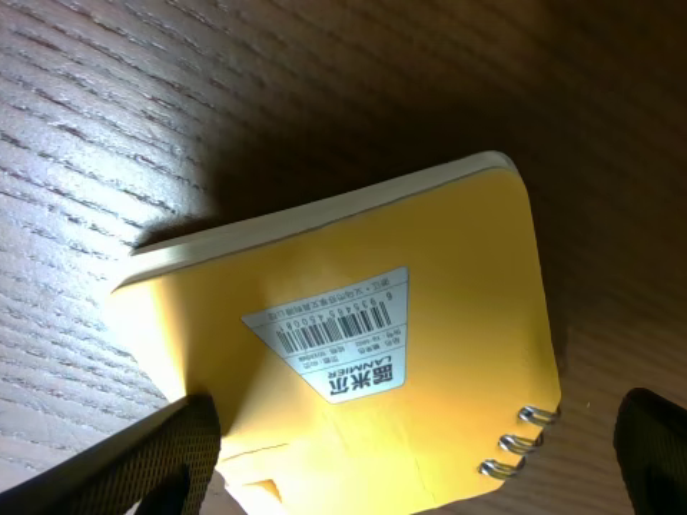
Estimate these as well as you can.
### Does the barcode label at pixel <325, 331> sit on the left-hand side of the gripper in this picture?
yes

### In the camera's picture, would you move the gripper up or down to point at the barcode label at pixel <325, 331>?
up

### In this picture, how far from the camera is the barcode label at pixel <325, 331> (cm)?
8.6 cm

